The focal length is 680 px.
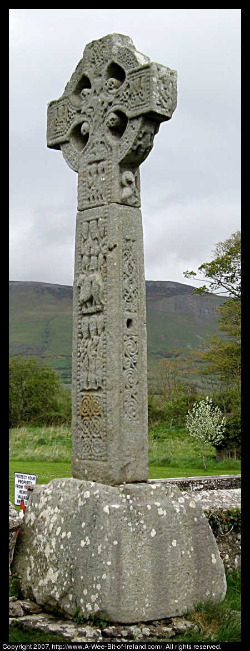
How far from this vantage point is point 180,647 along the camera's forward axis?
16.8ft

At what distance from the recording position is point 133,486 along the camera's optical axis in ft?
19.3

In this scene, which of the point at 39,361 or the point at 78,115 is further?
the point at 39,361

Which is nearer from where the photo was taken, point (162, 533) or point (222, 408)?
point (162, 533)

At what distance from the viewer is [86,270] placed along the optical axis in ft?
21.4

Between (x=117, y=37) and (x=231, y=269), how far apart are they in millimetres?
23636

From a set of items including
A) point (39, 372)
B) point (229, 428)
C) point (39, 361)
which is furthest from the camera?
point (39, 361)

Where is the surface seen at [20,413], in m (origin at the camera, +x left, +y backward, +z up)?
(5.14, -33.47, -4.34)

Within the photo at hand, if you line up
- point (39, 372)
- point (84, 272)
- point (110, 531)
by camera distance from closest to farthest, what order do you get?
point (110, 531), point (84, 272), point (39, 372)

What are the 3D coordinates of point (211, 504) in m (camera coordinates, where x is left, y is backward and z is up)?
(-0.96, -7.57, -1.99)

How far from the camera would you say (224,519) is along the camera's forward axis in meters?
7.32

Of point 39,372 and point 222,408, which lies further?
point 39,372

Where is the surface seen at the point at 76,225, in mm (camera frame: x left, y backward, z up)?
(477, -6734, 995)

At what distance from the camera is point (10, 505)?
7031 millimetres

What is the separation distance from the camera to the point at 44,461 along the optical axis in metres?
19.0

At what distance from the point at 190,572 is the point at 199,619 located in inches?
14.6

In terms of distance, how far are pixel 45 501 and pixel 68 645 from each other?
1.48 meters

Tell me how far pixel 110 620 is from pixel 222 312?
81.5ft

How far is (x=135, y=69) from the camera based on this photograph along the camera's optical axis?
245 inches

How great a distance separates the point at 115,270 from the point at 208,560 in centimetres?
272

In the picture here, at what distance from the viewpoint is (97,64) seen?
6.70 m

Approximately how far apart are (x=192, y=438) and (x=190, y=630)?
2027 cm

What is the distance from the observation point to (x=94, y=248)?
645 centimetres
